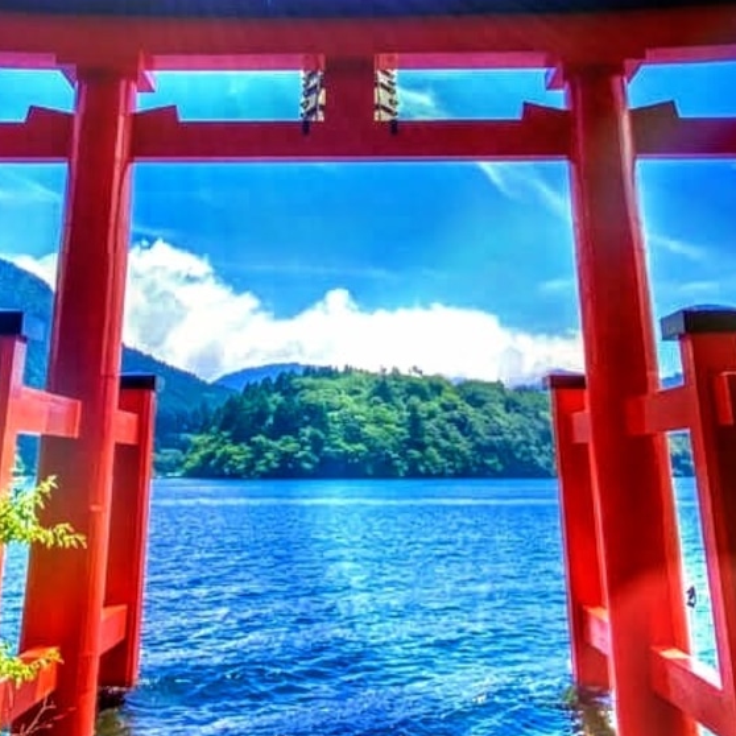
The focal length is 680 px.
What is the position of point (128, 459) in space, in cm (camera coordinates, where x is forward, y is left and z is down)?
(682, 243, 94)

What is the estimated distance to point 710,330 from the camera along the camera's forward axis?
407cm

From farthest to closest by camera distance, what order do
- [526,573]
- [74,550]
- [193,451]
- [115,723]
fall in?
[193,451] > [526,573] > [115,723] > [74,550]

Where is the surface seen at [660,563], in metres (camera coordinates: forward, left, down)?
(5.04, -2.16, 1.46)

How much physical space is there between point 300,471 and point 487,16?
7208cm

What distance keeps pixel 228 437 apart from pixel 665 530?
2959 inches

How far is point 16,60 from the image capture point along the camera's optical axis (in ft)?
18.9

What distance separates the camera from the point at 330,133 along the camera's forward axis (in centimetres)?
581

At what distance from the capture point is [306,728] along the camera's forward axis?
21.5 feet

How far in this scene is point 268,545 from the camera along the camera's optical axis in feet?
82.4

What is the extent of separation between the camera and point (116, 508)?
6.73 m

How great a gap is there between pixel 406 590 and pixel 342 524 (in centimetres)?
1843

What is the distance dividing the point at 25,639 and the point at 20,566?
17.9 metres

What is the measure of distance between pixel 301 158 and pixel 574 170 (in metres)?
2.26

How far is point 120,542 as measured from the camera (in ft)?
21.8

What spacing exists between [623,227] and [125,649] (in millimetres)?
6201

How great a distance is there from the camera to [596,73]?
582 cm

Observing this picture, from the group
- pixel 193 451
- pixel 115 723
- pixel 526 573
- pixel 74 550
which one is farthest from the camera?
pixel 193 451

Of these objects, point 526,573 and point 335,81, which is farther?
point 526,573

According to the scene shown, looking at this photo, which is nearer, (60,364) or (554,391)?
(60,364)

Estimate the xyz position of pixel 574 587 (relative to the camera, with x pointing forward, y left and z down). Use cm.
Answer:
(665, -203, 217)

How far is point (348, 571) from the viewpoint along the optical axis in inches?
759

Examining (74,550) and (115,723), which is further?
(115,723)
